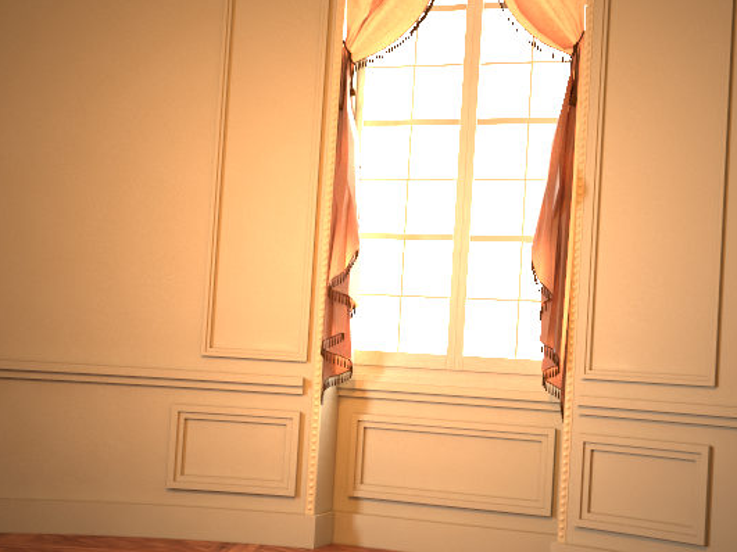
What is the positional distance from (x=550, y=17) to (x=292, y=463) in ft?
8.67

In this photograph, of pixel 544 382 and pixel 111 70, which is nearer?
pixel 544 382

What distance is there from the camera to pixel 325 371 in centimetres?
647

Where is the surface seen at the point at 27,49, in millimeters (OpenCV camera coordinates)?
(-1788, -1187, 6510)

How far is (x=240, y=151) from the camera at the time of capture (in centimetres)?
662

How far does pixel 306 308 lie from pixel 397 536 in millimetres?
1299

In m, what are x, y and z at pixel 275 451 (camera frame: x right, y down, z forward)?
(-0.49, 0.93, 6.49)

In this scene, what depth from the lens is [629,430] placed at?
5756 mm

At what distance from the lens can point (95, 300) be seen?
6.52m

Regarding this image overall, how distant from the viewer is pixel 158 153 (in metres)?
6.61

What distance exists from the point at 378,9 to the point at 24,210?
2136mm

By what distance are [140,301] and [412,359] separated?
1.48 meters

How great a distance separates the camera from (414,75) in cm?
671

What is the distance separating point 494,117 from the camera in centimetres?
652

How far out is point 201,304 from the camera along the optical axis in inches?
259

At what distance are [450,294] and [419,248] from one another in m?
0.31

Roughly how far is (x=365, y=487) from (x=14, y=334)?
6.60 ft

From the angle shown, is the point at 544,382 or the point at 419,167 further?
the point at 419,167

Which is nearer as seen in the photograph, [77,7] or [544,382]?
[544,382]

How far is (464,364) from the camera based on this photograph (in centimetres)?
644

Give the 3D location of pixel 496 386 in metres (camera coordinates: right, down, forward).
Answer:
(0.66, 0.57, 6.36)
